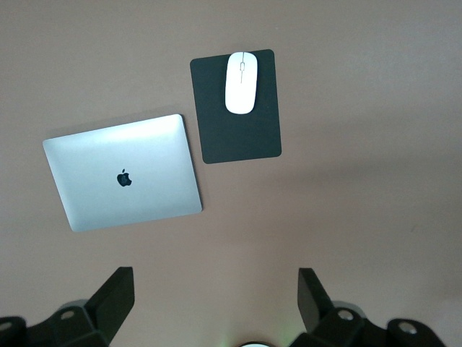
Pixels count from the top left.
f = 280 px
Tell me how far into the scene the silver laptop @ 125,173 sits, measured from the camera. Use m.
0.591 m
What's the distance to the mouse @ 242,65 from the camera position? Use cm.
52.0 cm
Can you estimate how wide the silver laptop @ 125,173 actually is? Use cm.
21.2 cm
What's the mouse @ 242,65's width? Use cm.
5.7 cm
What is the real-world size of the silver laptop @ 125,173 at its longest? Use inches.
12.0 in
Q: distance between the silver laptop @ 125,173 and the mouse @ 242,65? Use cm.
32.5 cm
